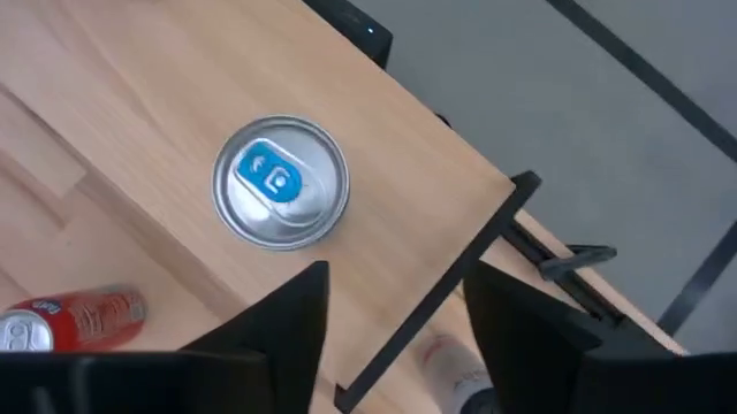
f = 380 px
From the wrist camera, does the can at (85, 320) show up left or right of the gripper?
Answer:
Left, that's it.
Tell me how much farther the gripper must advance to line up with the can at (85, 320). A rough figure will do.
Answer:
Looks like 161 millimeters.
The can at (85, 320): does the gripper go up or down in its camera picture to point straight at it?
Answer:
Shift down, then it points at the can at (85, 320).
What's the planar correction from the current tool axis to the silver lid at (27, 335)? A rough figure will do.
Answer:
Aligning the claw with the silver lid at (27, 335) in the tool frame takes 267 millimeters left and 131 millimeters down.
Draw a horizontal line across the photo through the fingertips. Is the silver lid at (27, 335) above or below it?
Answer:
In the photo, the silver lid at (27, 335) is below the fingertips.
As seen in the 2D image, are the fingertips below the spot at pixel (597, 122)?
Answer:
Yes.
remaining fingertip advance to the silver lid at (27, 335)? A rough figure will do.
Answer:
The silver lid at (27, 335) is 133 millimeters ahead.
